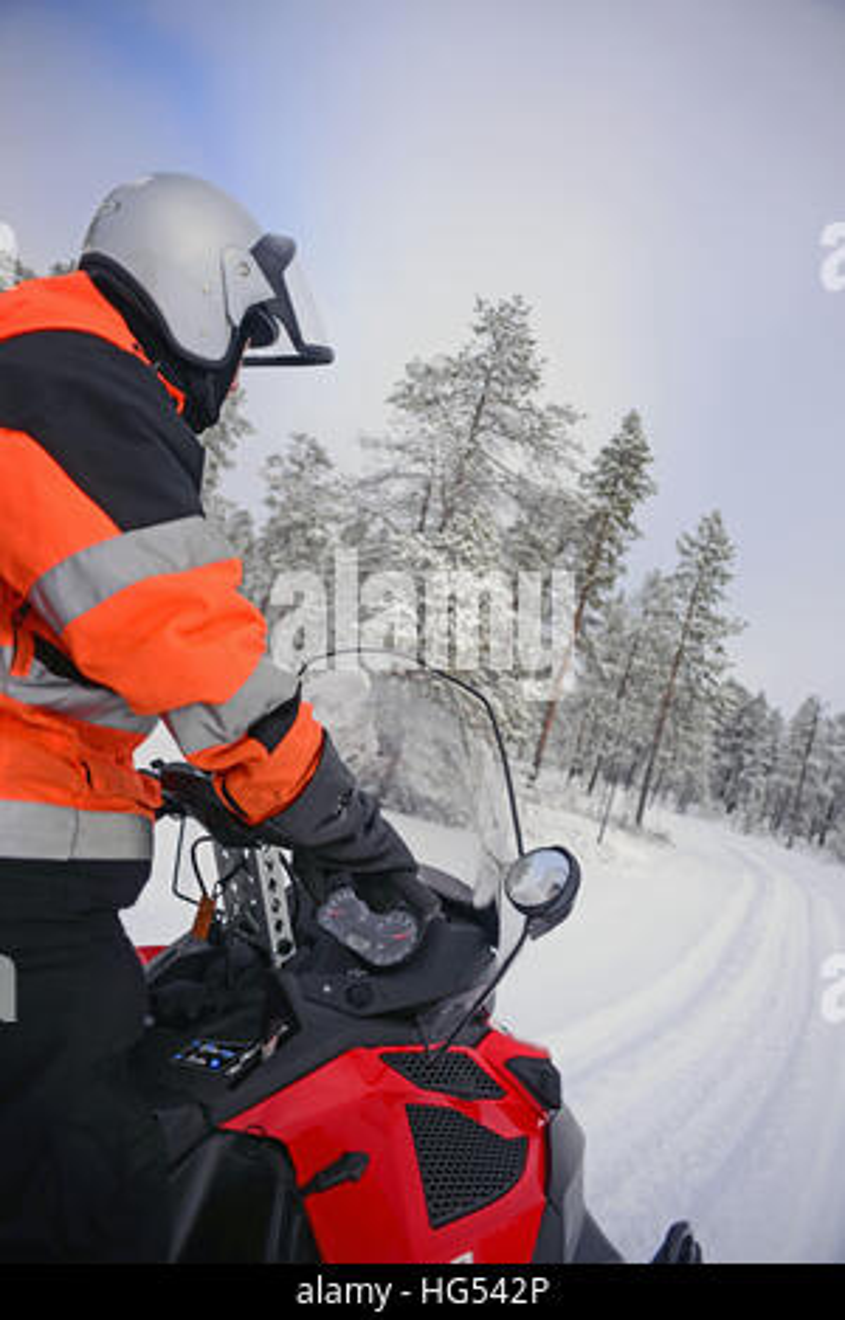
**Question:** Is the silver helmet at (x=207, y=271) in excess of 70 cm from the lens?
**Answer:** yes

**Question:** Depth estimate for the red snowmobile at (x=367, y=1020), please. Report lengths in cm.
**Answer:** ~116.7 cm

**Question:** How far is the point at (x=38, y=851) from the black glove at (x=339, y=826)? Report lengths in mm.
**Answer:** ~357 mm

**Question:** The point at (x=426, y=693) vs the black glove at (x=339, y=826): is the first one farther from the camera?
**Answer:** yes

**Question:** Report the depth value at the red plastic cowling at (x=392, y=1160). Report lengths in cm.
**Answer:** ~107.8 cm

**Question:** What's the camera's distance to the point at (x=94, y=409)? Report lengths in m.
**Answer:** ~0.870 m

